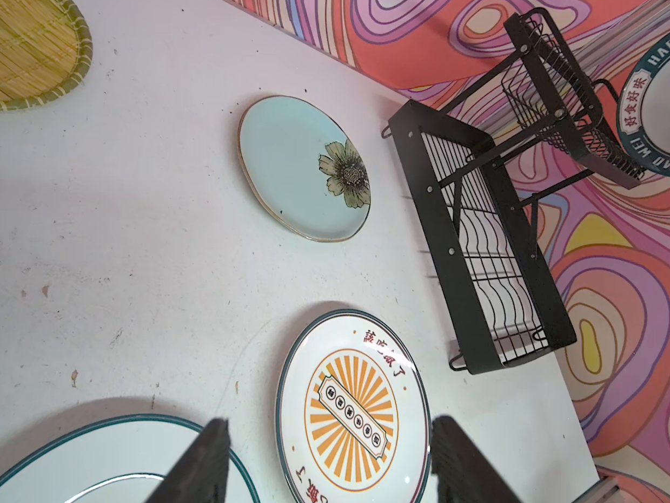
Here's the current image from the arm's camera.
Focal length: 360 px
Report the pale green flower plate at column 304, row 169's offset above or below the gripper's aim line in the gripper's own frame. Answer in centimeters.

The TCP, moving up or down in the gripper's own frame to center on the pale green flower plate at column 304, row 169, needs to go 6 centimeters down.

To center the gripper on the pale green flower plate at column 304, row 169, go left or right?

I'm going with left.

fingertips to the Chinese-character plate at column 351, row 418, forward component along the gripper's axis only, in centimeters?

About 19 centimeters.

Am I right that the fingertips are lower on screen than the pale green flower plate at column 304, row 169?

Yes.

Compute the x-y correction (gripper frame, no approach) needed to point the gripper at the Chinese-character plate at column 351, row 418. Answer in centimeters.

Move 2 centimeters to the right and 24 centimeters down.

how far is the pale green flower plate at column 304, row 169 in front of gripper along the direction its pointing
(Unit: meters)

0.40 meters more.

